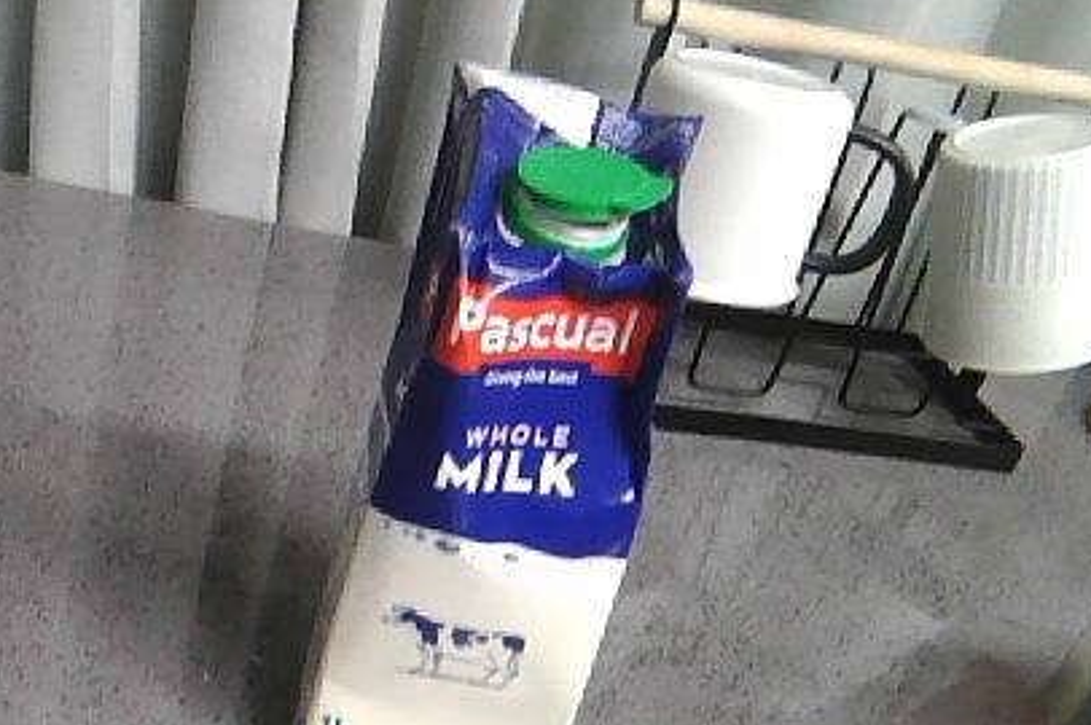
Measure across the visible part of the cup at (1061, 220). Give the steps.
Actual size ≈ 11.1 cm
Opposite edges: (1040, 370), (1076, 118)
Apparent size = √((1076 − 1040)² + (370 − 118)²) = 255 px
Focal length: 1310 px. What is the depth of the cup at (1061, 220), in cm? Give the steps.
Distance = focal length × actual size / apparent size = 1310 × 11.1 / 255 = 57.0 cm
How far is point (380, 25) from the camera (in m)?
0.70
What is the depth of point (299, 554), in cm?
49.3
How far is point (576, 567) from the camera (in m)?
0.33
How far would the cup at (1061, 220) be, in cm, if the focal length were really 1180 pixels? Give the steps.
Distance = focal length × actual size / apparent size = 1180 × 11.1 / 255 = 51.4 cm
